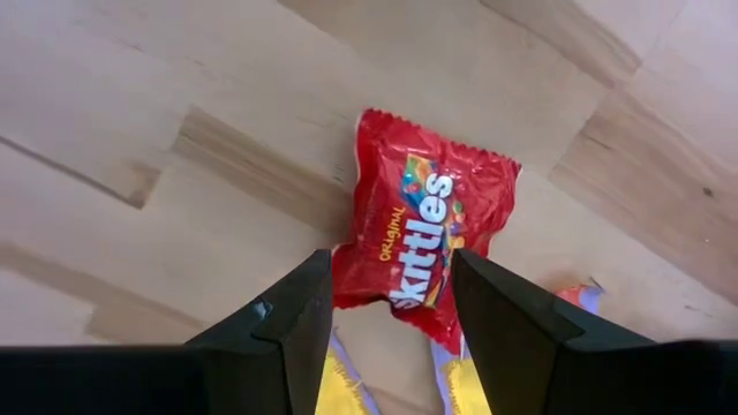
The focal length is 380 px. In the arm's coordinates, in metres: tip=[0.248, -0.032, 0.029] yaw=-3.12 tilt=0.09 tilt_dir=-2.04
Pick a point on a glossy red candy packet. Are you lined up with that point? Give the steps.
Glossy red candy packet: pixel (421, 235)
Going straight down, the gripper lands at: (396, 242)
Offset right in the picture ~ 0.008 m
Offset up in the picture ~ 0.002 m
Picture right, in the arm's axes = (cos(yaw), sin(yaw)) = (cos(-3.12), sin(-3.12)) = (-1.000, -0.022)
Picture up, in the arm's axes = (-sin(yaw), cos(yaw)) = (0.022, -1.000)
Move = offset right * picture right + offset up * picture up = 0.008 * (-1.000, -0.022) + 0.002 * (0.022, -1.000) = (-0.008, -0.002) m
New position = tip + move = (0.248, -0.032) + (-0.008, -0.002) = (0.240, -0.034) m
Length of the move = sqrt((-0.008)**2 + (-0.002)**2) = 0.008 m
Lined up (within 0.02 m)? 0.008 < 0.02, so yes
